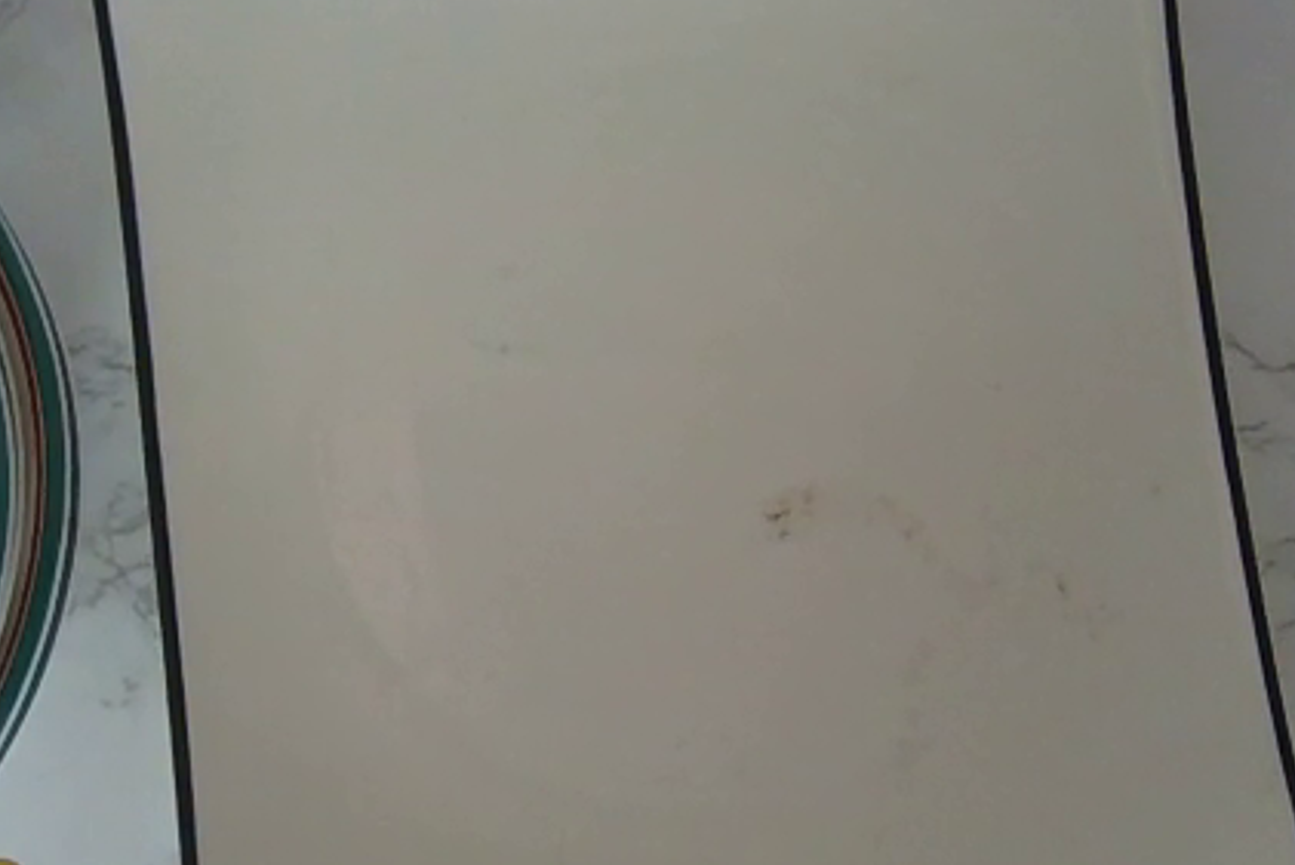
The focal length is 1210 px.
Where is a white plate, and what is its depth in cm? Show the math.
Position in the image: (702, 527)
Endpoints: (158, 496), (1218, 394)
Size in the image = √((1218 - 158)² + (496 - 394)²) = 1065 px
Real size ≈ 21.8 cm
Distance = focal length × real size / size in the image = 1210 × 21.8 / 1065 = 24.8 cm
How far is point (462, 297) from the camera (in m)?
0.249
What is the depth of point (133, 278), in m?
0.237
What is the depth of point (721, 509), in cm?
25.2
